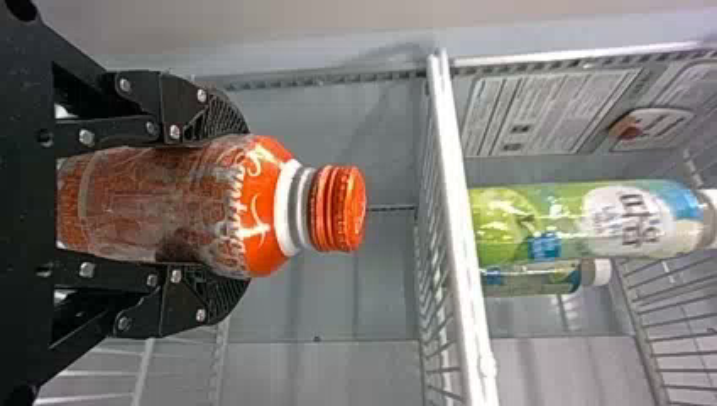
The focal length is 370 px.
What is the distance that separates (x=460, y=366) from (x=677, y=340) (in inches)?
16.87

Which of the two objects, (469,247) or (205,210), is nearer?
(205,210)

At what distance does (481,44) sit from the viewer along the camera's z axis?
0.941 ft

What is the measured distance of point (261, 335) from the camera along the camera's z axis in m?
0.54

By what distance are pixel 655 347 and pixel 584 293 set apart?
97mm

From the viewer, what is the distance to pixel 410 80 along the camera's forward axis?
0.32 m

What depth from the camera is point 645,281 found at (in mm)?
464

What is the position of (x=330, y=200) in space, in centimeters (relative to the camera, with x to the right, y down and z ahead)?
(-1.3, 0.0, 13.8)

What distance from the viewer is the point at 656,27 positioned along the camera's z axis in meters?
0.27

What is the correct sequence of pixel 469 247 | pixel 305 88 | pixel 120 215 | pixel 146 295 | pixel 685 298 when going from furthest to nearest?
pixel 685 298 → pixel 305 88 → pixel 469 247 → pixel 120 215 → pixel 146 295

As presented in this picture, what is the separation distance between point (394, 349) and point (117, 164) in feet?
1.41

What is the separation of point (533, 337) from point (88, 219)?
20.05 inches

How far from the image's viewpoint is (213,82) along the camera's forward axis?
0.32 meters

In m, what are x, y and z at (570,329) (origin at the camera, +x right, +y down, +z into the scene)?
(0.285, 0.177, 0.504)

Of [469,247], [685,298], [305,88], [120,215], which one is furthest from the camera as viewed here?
[685,298]

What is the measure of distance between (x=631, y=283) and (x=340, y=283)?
40.3 cm

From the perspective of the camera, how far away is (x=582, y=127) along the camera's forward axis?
386 mm

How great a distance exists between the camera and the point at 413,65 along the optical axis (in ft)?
1.00

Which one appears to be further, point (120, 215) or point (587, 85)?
point (587, 85)

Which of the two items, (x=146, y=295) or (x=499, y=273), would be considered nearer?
(x=146, y=295)

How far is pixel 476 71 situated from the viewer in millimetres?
311

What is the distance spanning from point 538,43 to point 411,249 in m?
0.35

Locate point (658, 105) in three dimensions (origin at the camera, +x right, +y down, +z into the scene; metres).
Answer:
(0.286, -0.093, 0.354)
